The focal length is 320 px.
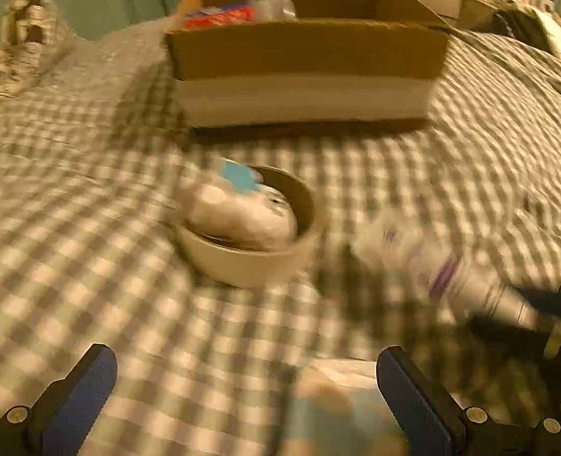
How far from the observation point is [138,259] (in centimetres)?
14.9

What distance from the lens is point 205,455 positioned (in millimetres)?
96

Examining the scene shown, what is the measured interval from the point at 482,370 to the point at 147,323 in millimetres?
177

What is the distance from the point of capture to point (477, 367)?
0.457ft

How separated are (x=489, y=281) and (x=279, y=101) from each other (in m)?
0.190

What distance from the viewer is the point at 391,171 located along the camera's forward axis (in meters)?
0.238

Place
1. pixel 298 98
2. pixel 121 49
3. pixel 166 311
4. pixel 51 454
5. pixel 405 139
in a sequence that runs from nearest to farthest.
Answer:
pixel 51 454 < pixel 166 311 < pixel 298 98 < pixel 405 139 < pixel 121 49

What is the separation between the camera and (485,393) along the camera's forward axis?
0.416ft

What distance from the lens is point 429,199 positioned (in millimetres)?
214

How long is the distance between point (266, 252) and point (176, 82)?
150mm

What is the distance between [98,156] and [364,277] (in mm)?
229

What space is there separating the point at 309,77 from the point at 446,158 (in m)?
0.130

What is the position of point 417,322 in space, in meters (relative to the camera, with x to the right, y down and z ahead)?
(0.080, 0.052, 0.165)

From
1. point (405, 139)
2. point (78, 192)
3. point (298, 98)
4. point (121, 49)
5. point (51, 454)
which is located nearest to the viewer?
point (51, 454)

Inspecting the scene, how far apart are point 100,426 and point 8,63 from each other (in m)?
0.628

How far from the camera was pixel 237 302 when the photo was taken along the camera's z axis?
0.568ft

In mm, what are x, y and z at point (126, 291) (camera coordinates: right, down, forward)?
(-70, 28, 132)

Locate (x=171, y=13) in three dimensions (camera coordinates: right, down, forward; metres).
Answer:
(-0.678, -1.480, 1.700)

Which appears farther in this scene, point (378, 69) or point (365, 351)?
point (378, 69)

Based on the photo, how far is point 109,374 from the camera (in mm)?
88

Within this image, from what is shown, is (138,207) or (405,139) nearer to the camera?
(138,207)

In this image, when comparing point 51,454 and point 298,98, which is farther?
point 298,98

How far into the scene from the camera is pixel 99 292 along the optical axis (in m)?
0.122
